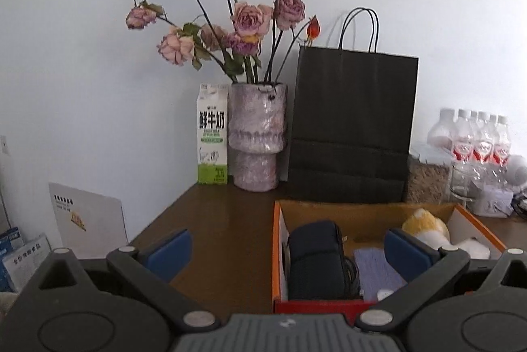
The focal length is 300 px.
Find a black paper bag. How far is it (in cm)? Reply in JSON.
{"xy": [355, 99], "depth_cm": 60.7}
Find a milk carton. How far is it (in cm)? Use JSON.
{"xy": [213, 95], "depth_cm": 66.6}
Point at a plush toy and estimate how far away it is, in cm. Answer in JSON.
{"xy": [429, 229], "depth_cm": 40.4}
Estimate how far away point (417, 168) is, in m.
0.615
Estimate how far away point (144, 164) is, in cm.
84.6
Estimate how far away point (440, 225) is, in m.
0.416
